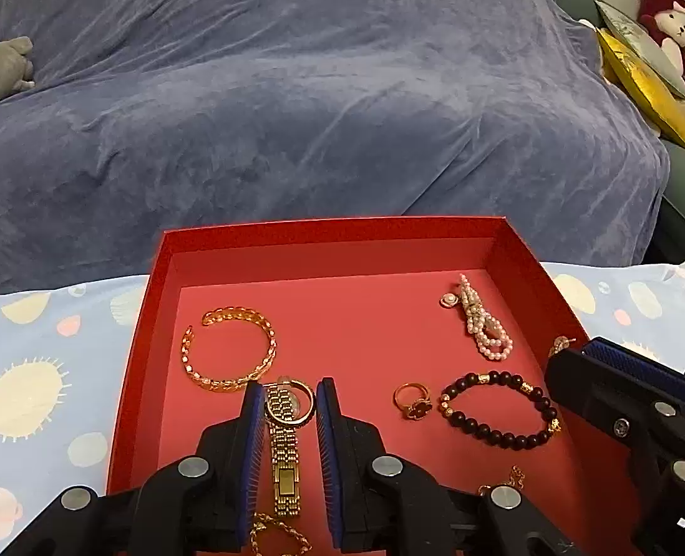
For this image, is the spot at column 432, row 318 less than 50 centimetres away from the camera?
Yes
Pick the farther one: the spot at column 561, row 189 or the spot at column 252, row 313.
The spot at column 561, row 189
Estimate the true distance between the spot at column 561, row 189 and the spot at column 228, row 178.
69.0 centimetres
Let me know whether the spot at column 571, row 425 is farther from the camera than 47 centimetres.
No
